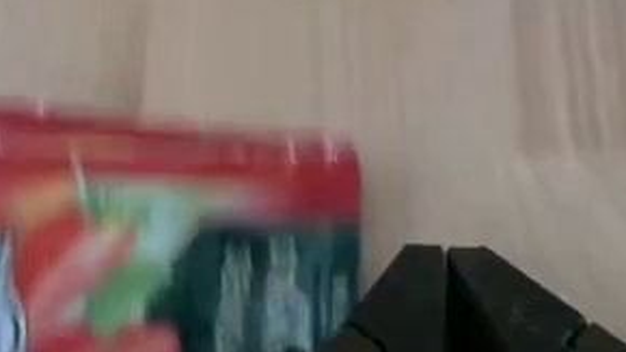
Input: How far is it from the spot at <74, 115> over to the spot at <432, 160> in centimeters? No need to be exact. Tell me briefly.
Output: Roughly 6 centimetres.
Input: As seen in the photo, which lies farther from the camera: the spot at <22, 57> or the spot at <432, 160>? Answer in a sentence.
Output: The spot at <22, 57> is further.
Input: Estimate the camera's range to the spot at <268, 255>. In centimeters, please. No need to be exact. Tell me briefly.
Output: Around 11 centimetres.
